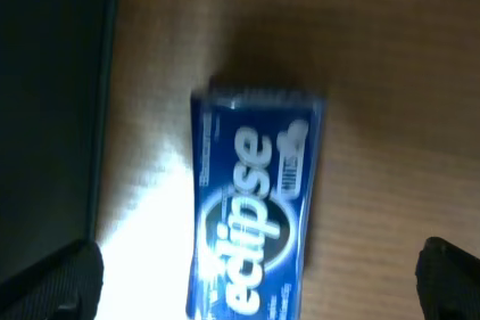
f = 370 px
How far is it from the fingertips to the blue packet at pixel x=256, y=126, in cm? Digits only.
3.8

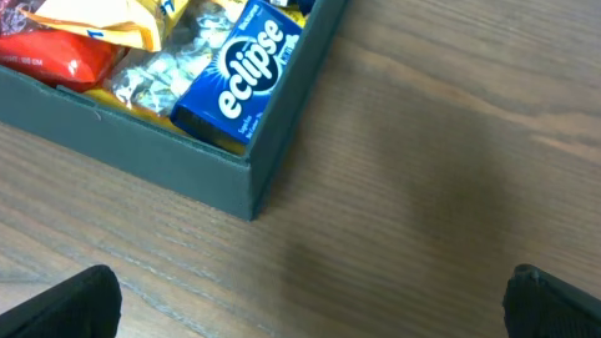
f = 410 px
How far is it from the fingertips to the blue packet at pixel x=220, y=107, in cm? Digits only.
9.9

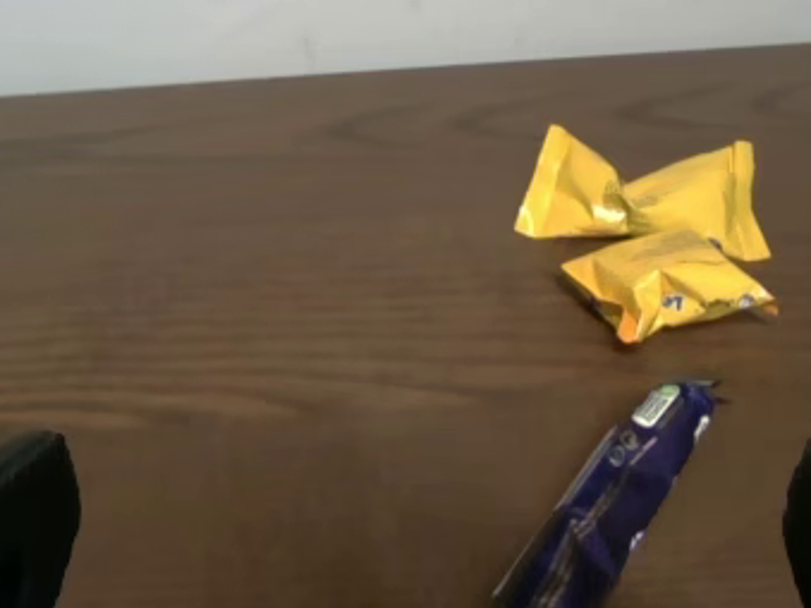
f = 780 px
How far is it from the fingertips to the shiny blue plastic snack packet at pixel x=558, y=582, in cm? Digits only.
14.5

